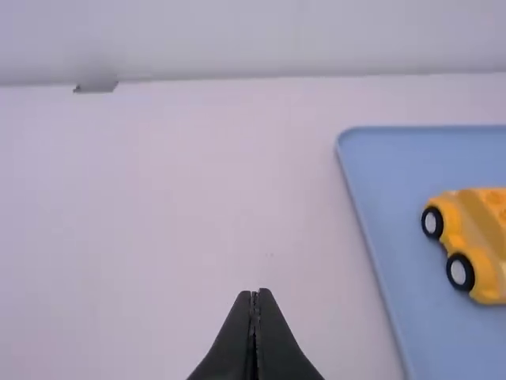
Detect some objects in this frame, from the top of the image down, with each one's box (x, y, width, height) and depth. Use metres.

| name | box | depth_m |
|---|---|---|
| blue tray | [336, 127, 170, 253] | 0.336 |
| yellow toy car | [421, 188, 85, 116] | 0.239 |

